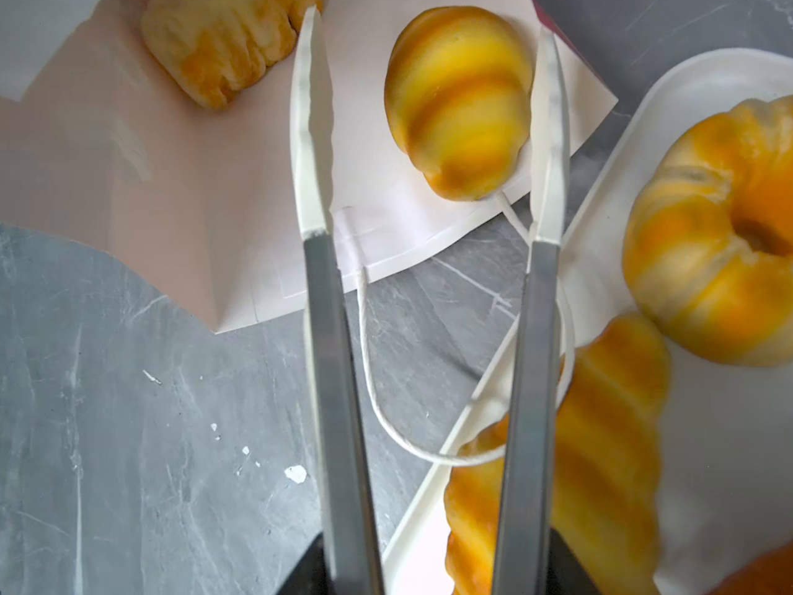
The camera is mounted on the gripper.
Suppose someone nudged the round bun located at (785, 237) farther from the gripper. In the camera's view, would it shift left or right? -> Right.
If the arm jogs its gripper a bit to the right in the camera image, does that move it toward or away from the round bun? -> Toward.
